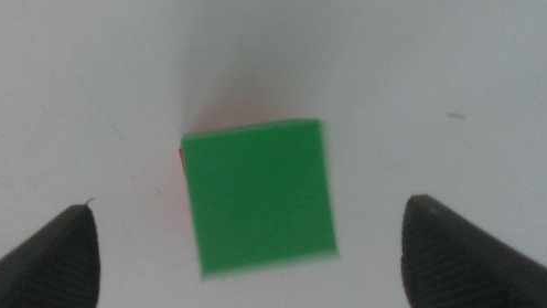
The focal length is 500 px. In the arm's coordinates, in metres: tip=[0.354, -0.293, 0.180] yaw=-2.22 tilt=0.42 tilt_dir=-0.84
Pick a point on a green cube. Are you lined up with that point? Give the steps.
Green cube: at (254, 165)
Spot straight below the gripper: (237, 200)
Offset right in the picture: about 0.006 m
Offset up in the picture: about 0.012 m
Picture right, in the arm's axes = (cos(yaw), sin(yaw)) = (cos(-2.22), sin(-2.22)) = (-0.605, -0.797)
Picture up, in the arm's axes = (-sin(yaw), cos(yaw)) = (0.797, -0.605)
Move = offset right * picture right + offset up * picture up = 0.006 * (-0.605, -0.797) + 0.012 * (0.797, -0.605) = (0.006, -0.012) m
Target = tip + move = (0.354, -0.293) + (0.006, -0.012) = (0.360, -0.305) m
Distance to move = sqrt(0.006^2 + (-0.012)^2) = 0.013 m
Lined up (within 0.02 m)? 0.013 < 0.02, so yes
